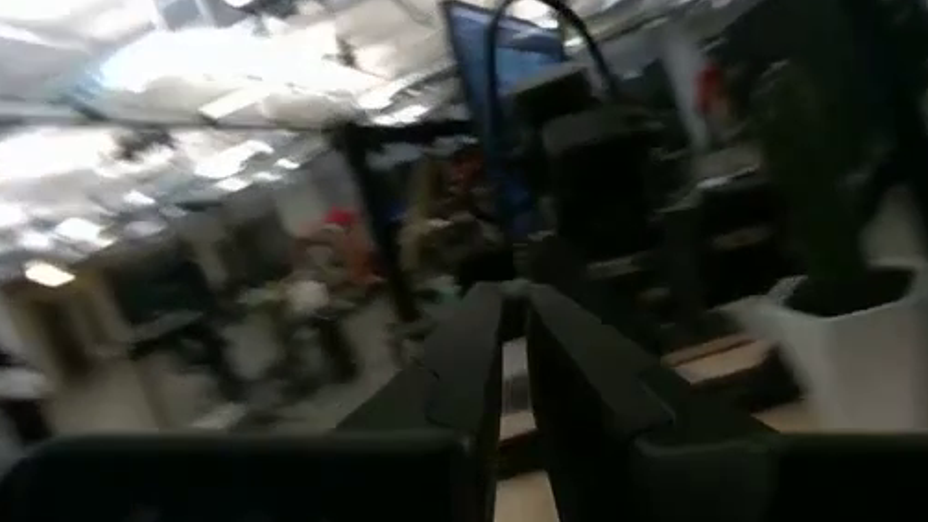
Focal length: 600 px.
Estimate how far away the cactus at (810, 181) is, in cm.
54.6
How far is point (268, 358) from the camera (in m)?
4.387
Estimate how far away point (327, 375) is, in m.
4.504
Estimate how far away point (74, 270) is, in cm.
413.1
